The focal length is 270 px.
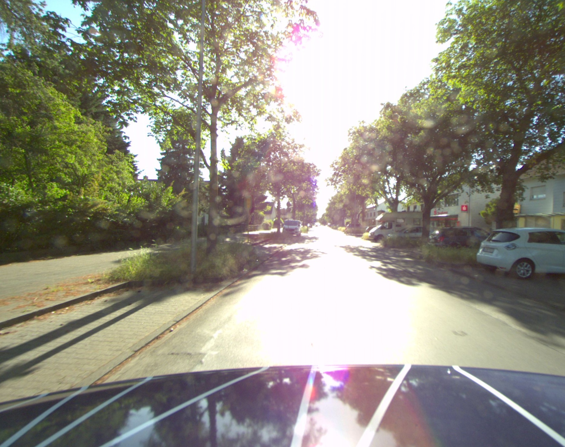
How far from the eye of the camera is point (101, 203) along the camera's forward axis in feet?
40.5

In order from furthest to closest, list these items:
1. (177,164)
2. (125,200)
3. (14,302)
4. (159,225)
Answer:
(177,164), (159,225), (125,200), (14,302)

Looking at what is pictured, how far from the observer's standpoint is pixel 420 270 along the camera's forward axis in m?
9.59

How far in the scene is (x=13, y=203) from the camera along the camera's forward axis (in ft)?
31.6

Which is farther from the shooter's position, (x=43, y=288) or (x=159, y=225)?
(x=159, y=225)

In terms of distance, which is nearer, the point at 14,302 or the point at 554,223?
the point at 14,302

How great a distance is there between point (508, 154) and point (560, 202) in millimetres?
18368

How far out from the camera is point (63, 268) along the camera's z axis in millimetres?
9026

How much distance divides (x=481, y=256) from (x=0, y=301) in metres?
12.1

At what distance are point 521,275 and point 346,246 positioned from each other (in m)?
11.5

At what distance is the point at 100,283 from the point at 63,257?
5.54m

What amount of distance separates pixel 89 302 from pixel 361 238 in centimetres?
2780

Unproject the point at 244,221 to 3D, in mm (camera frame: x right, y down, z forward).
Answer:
(-4809, -303, 37767)

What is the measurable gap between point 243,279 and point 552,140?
10.1 m

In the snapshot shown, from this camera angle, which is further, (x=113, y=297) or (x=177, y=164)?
(x=177, y=164)

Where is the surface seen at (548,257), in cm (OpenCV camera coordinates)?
(789, 101, 717)

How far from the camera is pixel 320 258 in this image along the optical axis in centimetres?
1268

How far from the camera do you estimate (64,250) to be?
11.4m

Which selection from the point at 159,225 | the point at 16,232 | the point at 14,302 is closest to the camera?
the point at 14,302

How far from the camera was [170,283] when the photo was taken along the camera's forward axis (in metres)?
7.16

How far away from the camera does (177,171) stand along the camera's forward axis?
35.2 meters

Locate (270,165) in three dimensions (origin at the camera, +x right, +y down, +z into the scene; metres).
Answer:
(-0.84, -5.39, 25.96)

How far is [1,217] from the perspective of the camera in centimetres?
917
